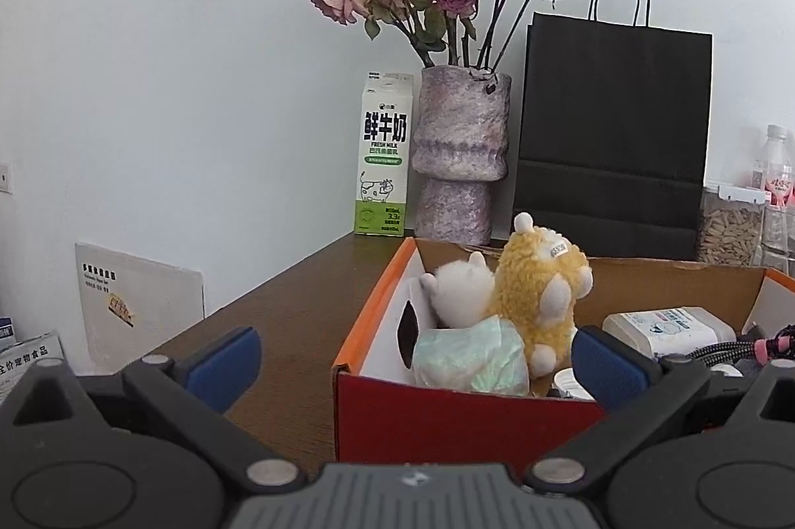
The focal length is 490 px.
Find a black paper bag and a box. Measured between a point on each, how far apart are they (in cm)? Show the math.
Black paper bag: pixel (615, 101), depth: about 59.3 cm
Box: pixel (386, 91), depth: about 67.5 cm
Difference across the image: about 30.3 cm
Depth difference = 67.5 - 59.3 = 8.2 cm
Distance = sqrt(difference across the image^2 + depth difference^2) = sqrt(30.3^2 + 8.2^2) = 31.4 cm
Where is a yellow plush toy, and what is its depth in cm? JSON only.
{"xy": [543, 272], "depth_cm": 27.3}
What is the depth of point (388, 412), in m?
0.169
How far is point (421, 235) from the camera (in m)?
0.686
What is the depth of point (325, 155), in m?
0.810
